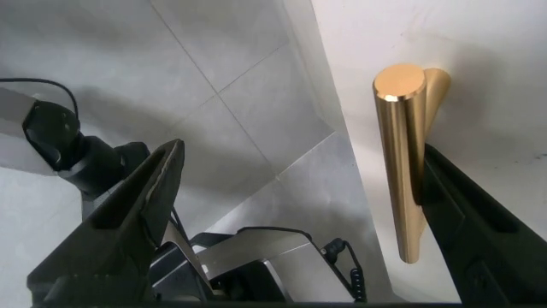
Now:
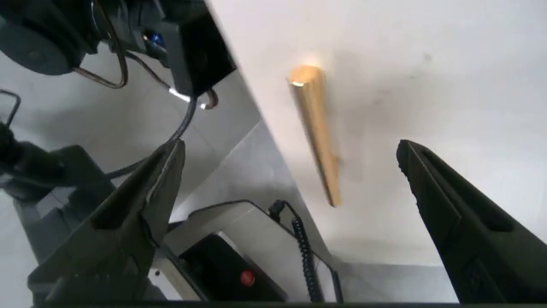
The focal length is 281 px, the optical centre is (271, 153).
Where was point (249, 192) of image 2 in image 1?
[307, 224]
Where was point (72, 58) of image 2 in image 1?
moved
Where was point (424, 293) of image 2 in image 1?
out of view
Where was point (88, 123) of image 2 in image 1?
[163, 123]
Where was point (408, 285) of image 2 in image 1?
out of view
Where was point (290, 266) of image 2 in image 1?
out of view
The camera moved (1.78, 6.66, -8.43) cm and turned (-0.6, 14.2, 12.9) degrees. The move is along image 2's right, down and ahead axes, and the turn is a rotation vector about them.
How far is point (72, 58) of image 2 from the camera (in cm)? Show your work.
Same point in image 1: it moved, so can't triangulate
Depth by eye ≈ 25.0 cm
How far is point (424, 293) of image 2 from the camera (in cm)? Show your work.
Same point in image 1: out of view, so can't triangulate
Depth by eye ≈ 62.9 cm
